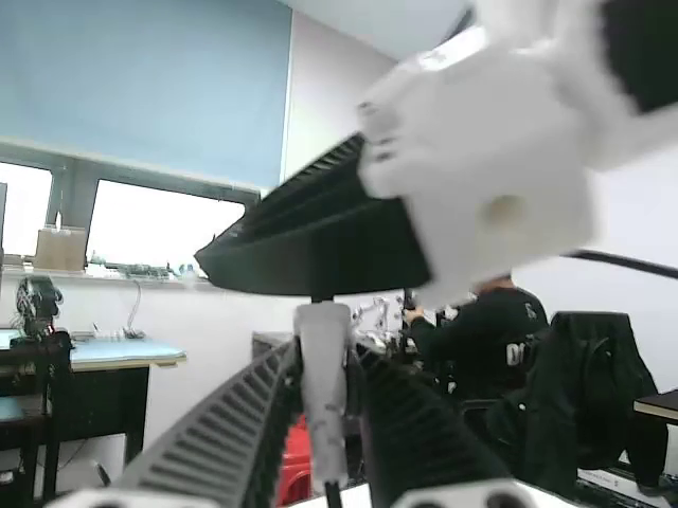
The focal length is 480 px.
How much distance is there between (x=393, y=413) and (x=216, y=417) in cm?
3.6

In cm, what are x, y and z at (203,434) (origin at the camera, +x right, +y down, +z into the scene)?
(-2.4, 3.6, 9.3)

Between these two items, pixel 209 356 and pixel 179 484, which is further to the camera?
pixel 209 356

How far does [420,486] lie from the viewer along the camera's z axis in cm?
8.4

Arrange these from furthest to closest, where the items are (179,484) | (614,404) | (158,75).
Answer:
(158,75) > (614,404) > (179,484)

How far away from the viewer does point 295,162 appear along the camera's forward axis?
243.0 centimetres

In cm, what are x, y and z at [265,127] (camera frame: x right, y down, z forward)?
(-29.9, -57.6, 230.5)

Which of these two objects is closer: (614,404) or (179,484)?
(179,484)

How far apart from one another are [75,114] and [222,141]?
1.973ft

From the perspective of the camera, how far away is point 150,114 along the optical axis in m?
1.94

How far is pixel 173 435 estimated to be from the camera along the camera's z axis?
3.61 inches

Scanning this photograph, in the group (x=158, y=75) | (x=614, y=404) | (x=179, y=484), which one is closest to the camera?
(x=179, y=484)

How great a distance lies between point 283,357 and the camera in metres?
0.12

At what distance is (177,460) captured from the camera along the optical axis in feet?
0.28

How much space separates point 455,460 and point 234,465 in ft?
0.13

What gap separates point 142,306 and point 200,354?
0.35 m

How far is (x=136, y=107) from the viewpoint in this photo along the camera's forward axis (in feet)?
6.23

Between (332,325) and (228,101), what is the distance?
7.218 ft

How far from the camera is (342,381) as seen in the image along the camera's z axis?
11.9 centimetres

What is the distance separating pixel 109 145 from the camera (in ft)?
6.05

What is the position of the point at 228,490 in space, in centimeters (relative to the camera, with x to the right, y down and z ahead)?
(-1.7, 4.1, 8.1)

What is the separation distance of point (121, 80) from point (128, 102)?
8.0 centimetres
